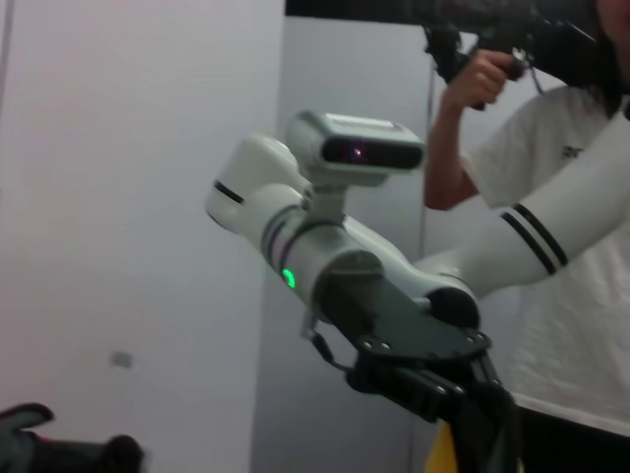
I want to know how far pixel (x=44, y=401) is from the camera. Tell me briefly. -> Pixel (x=44, y=401) has a depth from the camera of 81.8 centimetres.
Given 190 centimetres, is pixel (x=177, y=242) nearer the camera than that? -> Yes
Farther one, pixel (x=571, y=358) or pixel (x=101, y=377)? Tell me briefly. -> Seen from the camera, of pixel (x=571, y=358) and pixel (x=101, y=377) the further one is pixel (x=571, y=358).
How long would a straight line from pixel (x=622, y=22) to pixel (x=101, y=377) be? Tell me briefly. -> Measured in 3D, the distance from pixel (x=622, y=22) to pixel (x=101, y=377) is 92.0 centimetres.
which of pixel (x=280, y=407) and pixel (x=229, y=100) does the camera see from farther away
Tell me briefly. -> Of pixel (x=280, y=407) and pixel (x=229, y=100), the one farther from the camera is pixel (x=280, y=407).
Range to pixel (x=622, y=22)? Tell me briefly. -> Measured from the camera, pixel (x=622, y=22) is 90.3 centimetres away.
